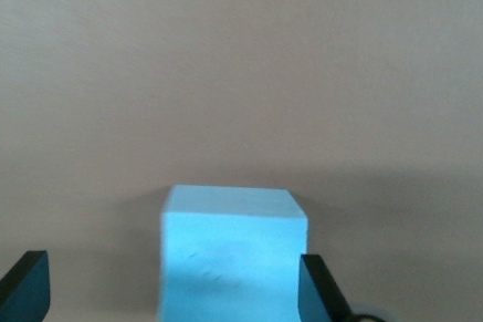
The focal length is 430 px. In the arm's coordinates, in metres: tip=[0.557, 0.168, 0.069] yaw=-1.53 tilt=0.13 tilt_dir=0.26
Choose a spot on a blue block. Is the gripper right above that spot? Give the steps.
Blue block: at (232, 267)
Where the gripper would land: (179, 257)
Gap right in the image ≈ 0.021 m
Gap up in the image ≈ -0.004 m
Image right, in the arm's axes = (cos(yaw), sin(yaw)) = (cos(-1.53), sin(-1.53)) = (0.041, -0.999)
Image up, in the arm's axes = (-sin(yaw), cos(yaw)) = (0.999, 0.041)
Move = gap right × image right + gap up × image up = 0.021 × (0.041, -0.999) + (-0.004) × (0.999, 0.041) = (-0.003, -0.021) m
Goal = tip + move = (0.557, 0.168) + (-0.003, -0.021) = (0.554, 0.147) m
Length of the move = √((-0.003)² + (-0.021)²) = 0.021 m
Lined up (within 0.02 m)? 0.021 ≥ 0.02, so no
